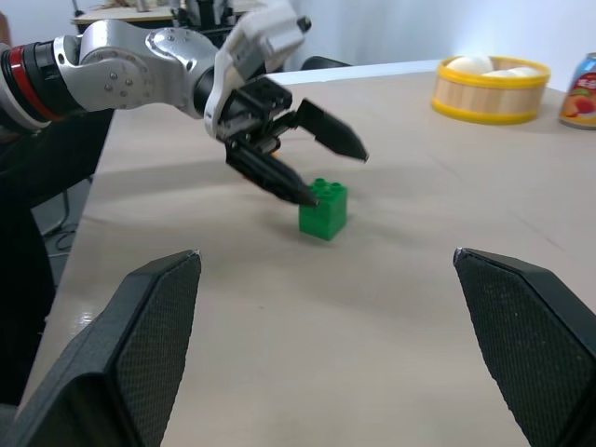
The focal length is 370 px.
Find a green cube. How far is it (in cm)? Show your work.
Position in the image: (325, 209)
Edges: (314, 237), (334, 182)
Apparent size = sqrt((334 - 314)^2 + (237 - 182)^2) = 59 px
Real size: about 4.8 cm
Depth = focal length * real size / apparent size = 370 * 4.8 / 59 = 30.1 cm
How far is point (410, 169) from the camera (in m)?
0.403
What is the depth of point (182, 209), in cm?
34.5
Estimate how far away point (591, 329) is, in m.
0.062
